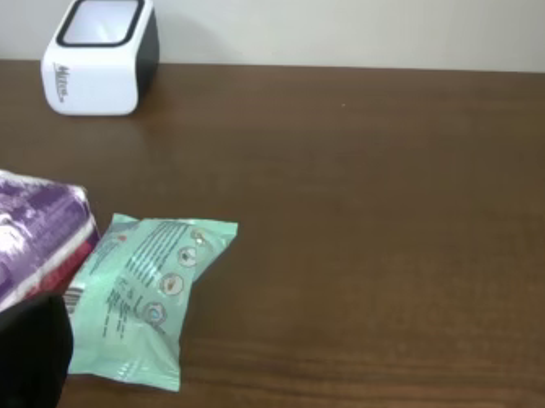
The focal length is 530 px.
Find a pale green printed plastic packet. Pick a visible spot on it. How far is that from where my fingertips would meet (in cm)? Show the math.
Where the fingertips would meet: pixel (329, 321), depth ~ 9.5 cm
Pale green printed plastic packet: pixel (127, 295), depth ~ 26.2 cm
Ahead = object depth - fingertip depth = 26.2 - 9.5 = 16.7 cm
Right of the fingertips ~ -10.1 cm
Down from the fingertips ~ 4.9 cm
Distance = sqrt(ahead**2 + right**2 + down**2) = sqrt(16.7**2 + (-10.1)**2 + 4.9**2) = 20.1 cm
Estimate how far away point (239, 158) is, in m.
0.46
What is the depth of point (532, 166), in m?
0.45
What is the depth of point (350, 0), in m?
0.59
